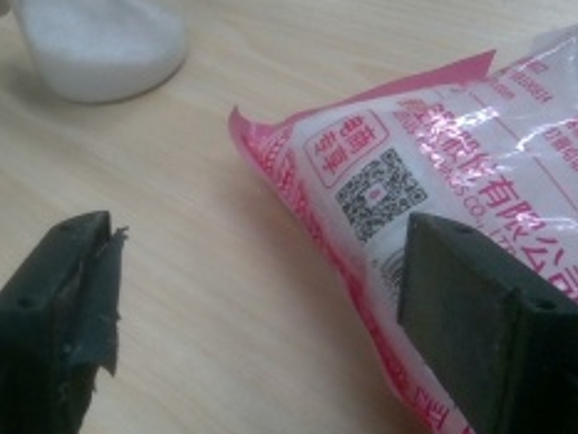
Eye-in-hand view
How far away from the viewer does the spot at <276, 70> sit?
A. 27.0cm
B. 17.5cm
A. 27.0cm
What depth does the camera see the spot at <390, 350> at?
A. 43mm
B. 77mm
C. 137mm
C. 137mm
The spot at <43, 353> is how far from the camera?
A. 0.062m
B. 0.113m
A. 0.062m
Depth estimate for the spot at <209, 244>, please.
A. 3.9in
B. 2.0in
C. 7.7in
C. 7.7in
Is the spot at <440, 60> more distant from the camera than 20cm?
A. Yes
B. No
A. Yes
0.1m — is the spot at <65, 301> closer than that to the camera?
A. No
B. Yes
B. Yes
